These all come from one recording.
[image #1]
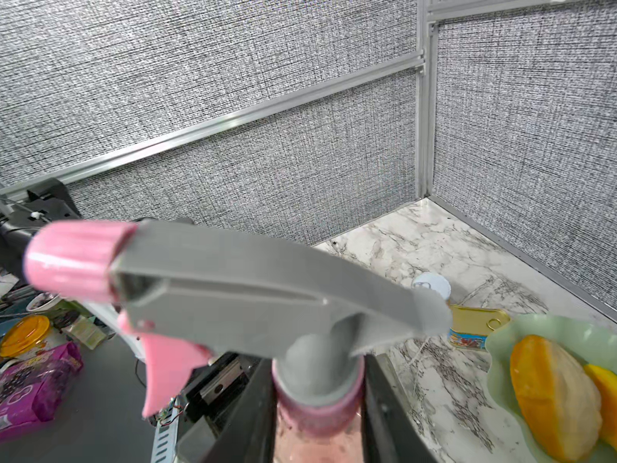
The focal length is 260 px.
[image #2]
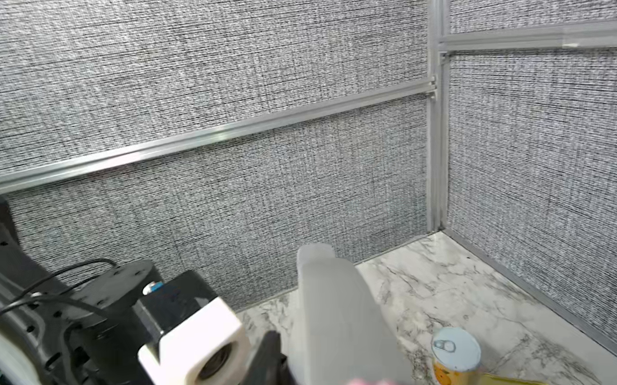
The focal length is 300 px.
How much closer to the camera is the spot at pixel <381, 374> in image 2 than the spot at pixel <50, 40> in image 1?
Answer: 42 cm
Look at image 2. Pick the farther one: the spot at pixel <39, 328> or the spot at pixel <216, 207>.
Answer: the spot at pixel <216, 207>
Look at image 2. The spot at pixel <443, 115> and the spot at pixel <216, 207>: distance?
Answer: 61 cm
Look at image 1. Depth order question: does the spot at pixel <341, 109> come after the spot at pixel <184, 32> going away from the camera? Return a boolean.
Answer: true
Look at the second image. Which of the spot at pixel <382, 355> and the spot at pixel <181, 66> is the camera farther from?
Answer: the spot at pixel <181, 66>
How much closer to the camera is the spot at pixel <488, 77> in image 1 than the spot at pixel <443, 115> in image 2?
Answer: 22 cm
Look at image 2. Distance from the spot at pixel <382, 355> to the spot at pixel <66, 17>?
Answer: 69 cm
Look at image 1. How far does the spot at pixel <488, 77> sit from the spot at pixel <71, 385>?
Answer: 115 cm
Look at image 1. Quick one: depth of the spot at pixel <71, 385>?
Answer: 63 cm
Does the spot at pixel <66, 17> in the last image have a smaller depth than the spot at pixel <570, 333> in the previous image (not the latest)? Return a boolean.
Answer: false
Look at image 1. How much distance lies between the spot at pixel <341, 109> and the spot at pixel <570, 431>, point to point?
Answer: 70 cm
